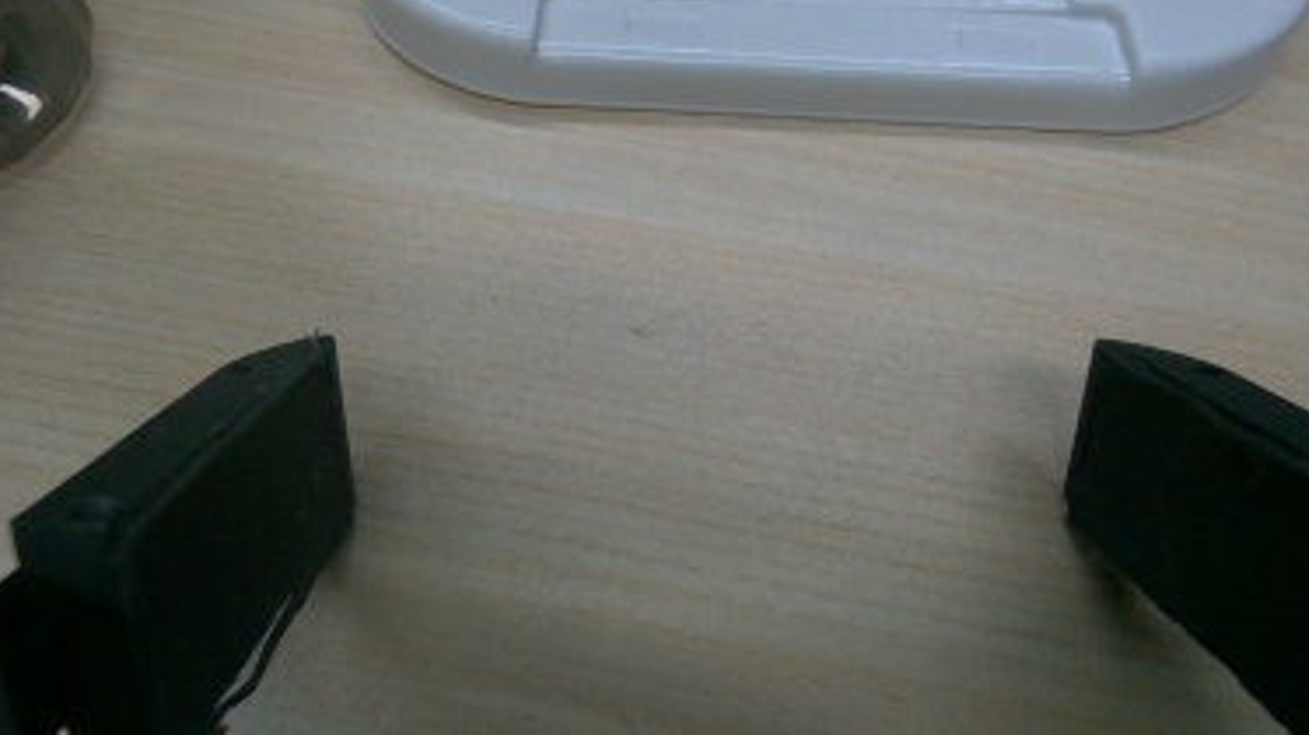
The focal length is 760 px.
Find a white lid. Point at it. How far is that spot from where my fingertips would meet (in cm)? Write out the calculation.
Where the fingertips would meet: pixel (699, 359), depth ≈ 11.2 cm
White lid: pixel (981, 8), depth ≈ 12.7 cm
Forward = object depth - fingertip depth = 12.7 - 11.2 = 1.5 cm
Right of the fingertips ≈ 4.9 cm
Down from the fingertips ≈ -5.8 cm
Total distance = sqrt(forward^2 + right^2 + down^2) = sqrt(1.5^2 + 4.9^2 + (-5.8)^2) = 7.7 cm
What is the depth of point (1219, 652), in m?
0.07
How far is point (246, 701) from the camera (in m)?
0.09
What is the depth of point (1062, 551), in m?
0.10
